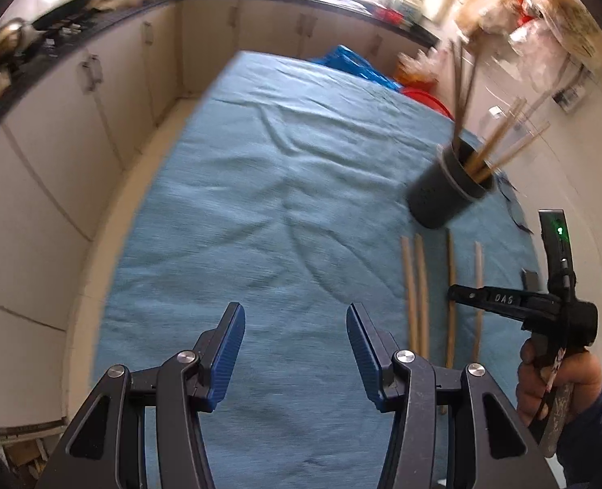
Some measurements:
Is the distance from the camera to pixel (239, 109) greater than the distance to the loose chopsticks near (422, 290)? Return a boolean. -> true
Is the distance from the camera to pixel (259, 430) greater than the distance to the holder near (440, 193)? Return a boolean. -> false
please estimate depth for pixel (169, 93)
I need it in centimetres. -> 115.6
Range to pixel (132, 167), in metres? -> 1.014
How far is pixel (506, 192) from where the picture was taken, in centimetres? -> 42.1
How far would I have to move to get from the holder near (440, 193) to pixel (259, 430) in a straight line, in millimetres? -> 294
